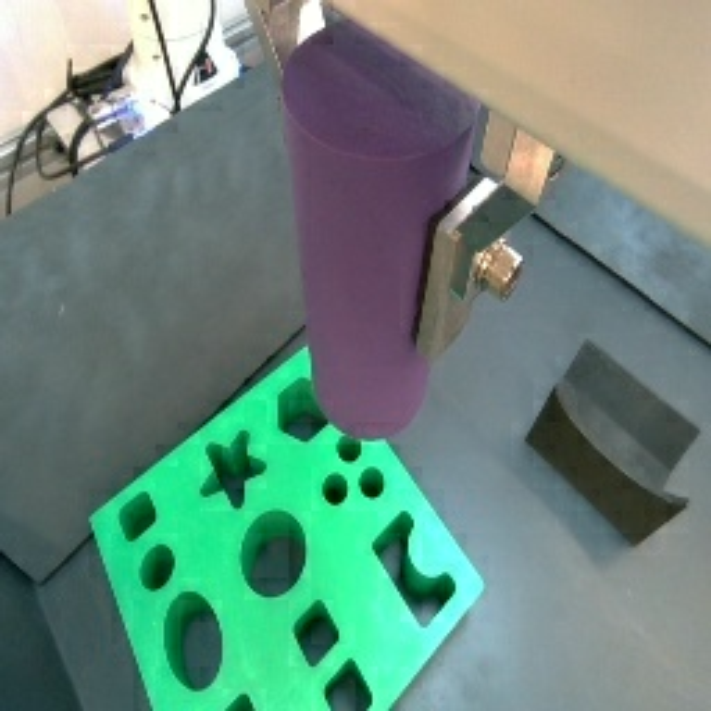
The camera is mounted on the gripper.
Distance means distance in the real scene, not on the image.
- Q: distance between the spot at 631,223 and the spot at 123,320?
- They're about 25.4 inches apart.
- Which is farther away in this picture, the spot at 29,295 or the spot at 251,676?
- That would be the spot at 29,295.
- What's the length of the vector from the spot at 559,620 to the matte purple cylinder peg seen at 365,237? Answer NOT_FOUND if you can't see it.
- Estimated: 14.7 inches.
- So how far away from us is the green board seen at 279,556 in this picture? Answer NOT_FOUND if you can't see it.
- Depth: 15.1 inches.
